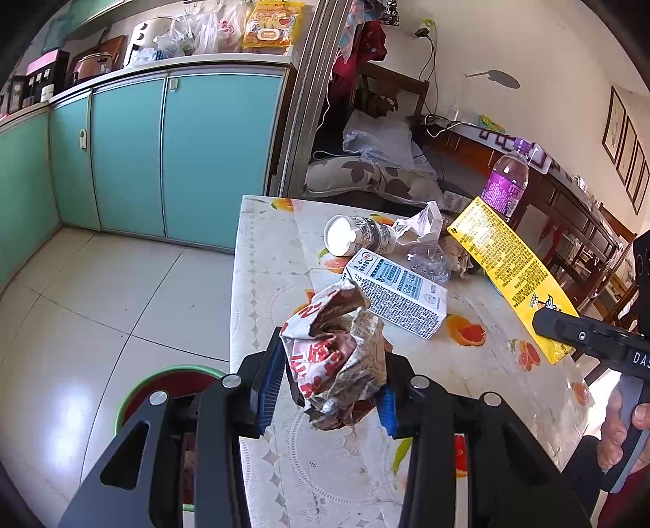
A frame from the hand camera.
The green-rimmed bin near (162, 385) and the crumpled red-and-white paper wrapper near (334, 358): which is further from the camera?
green-rimmed bin
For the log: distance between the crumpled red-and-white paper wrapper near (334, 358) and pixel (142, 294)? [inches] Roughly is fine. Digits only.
35
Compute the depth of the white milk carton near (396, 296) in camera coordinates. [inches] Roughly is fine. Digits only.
9
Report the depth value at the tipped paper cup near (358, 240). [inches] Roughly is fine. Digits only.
12
